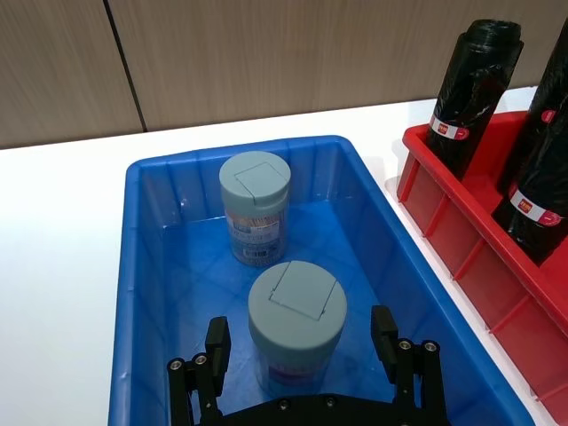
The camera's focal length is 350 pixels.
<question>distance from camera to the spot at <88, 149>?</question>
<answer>0.380 metres</answer>
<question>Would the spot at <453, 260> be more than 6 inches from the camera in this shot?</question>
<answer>yes</answer>
